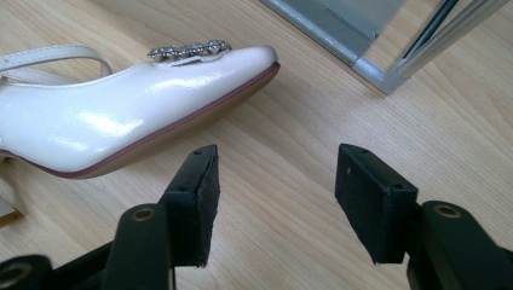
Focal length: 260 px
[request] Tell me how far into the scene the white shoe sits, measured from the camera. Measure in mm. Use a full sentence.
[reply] The white shoe is at a depth of 120 mm.
